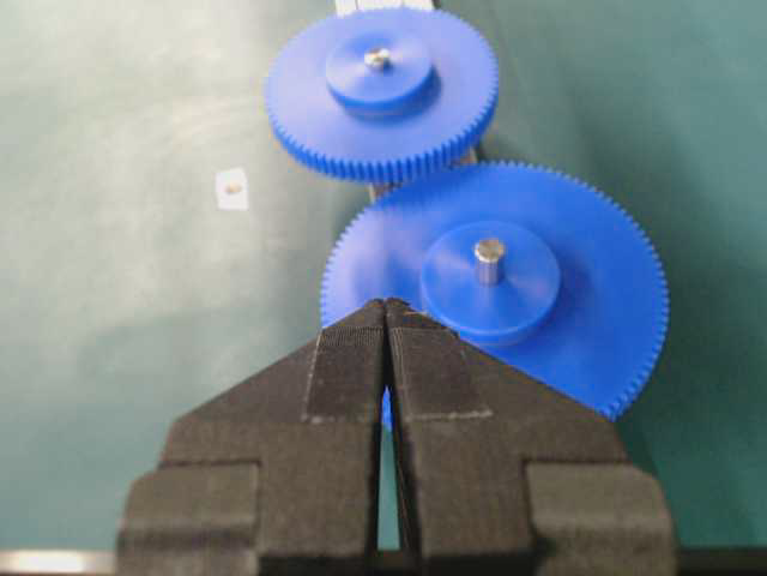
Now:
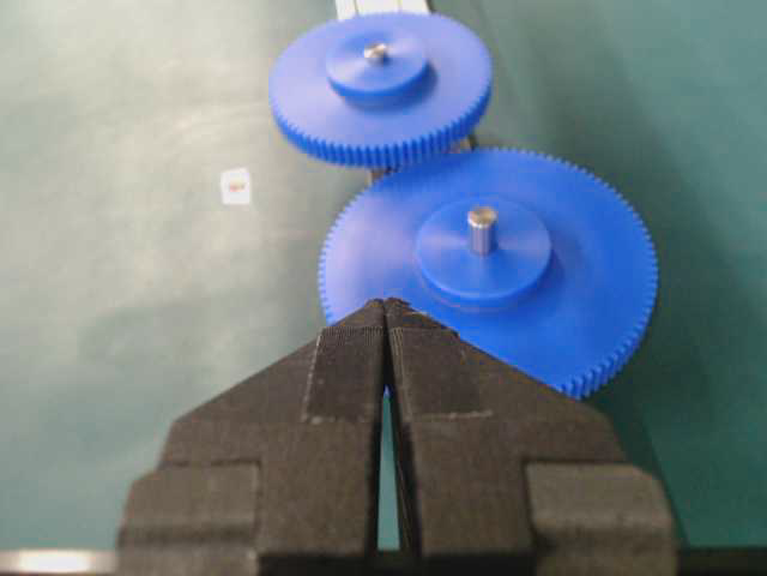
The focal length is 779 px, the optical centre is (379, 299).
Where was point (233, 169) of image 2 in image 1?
[229, 170]
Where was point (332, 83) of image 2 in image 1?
[332, 91]
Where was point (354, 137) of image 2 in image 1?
[354, 149]
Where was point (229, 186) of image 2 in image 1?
[225, 189]
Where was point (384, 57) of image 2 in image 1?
[385, 63]
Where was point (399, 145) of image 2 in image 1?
[402, 161]
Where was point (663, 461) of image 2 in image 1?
[669, 494]
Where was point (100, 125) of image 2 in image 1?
[89, 118]
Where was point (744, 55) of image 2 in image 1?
[760, 49]
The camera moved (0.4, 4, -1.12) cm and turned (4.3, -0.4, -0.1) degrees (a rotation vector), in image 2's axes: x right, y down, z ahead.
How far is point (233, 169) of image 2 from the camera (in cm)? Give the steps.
Same point in image 1: (229, 170)
Lens distortion: small
Corrected for the turn = (229, 170) rotated by (-4.3, 0.4, 0.1) degrees = (236, 229)
Disparity in y = 229 - 169 = 60 px
Pixels from centre = 229 - 299 = -70 px
Depth = (focal length * move down - pixels from centre * move ahead) / disparity = (779 * 4 - (-70) * (-1.12)) / 60 = (3116 - 78.4) / 60 = 3037.6 / 60 = 50.6 cm
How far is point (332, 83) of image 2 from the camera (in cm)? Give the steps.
Same point in image 1: (332, 91)
Lens distortion: small
Corrected for the turn = (332, 91) rotated by (-4.3, 0.4, 0.1) degrees = (339, 153)
Disparity in y = 153 - 83 = 70 px
Pixels from centre = 153 - 299 = -146 px
Depth = (focal length * move down - pixels from centre * move ahead) / disparity = (779 * 4 - (-146) * (-1.12)) / 70 = (3116 - 163.52) / 70 = 2952.48 / 70 = 42.2 cm
